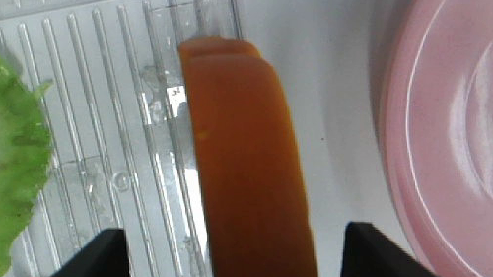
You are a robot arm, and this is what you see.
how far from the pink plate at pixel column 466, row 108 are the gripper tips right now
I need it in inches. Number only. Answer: 5.6
